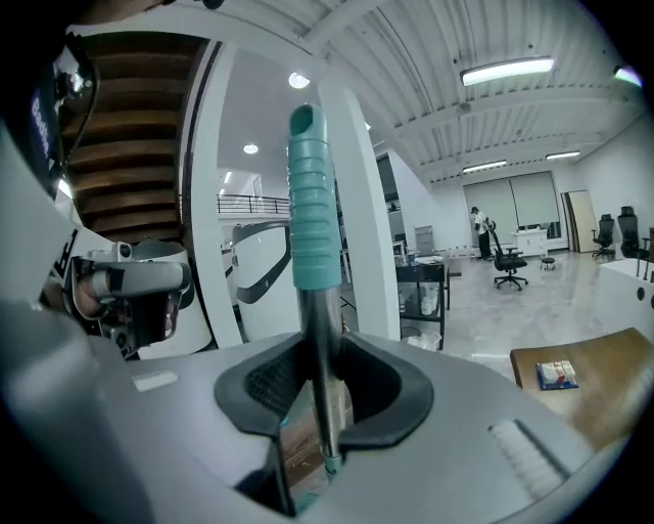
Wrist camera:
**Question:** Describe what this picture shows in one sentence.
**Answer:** A wide-angle view from a gripper shows a metal rod with a teal handle between dark jaws, in a bright white room with office chairs, a brown table and a person in the background.

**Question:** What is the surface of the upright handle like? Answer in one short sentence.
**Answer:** It has raised ridges running around it.

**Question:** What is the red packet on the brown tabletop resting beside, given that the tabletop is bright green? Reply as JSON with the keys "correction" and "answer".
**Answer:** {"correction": "The tabletop is brown, not bright green.", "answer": "The small packet lies on the tabletop with nothing else clearly beside it."}

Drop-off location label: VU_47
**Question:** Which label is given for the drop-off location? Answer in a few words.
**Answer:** VU_47

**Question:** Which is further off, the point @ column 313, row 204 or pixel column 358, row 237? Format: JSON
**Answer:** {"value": "pixel column 358, row 237"}

